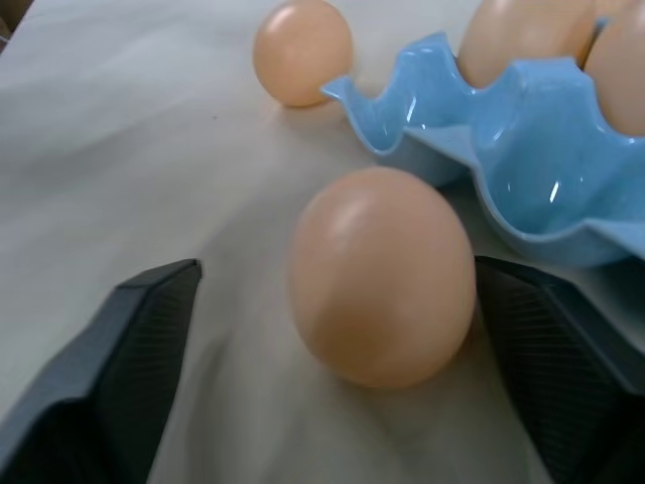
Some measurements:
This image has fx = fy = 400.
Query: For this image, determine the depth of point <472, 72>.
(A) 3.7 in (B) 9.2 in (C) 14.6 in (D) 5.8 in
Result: D
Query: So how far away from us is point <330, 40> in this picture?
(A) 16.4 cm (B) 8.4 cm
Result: A
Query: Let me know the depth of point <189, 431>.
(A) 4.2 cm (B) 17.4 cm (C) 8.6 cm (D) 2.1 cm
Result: C
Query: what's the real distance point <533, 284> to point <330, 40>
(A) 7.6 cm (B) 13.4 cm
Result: B
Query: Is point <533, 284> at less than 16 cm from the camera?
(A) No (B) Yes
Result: B
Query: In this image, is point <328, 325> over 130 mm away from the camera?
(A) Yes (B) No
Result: B
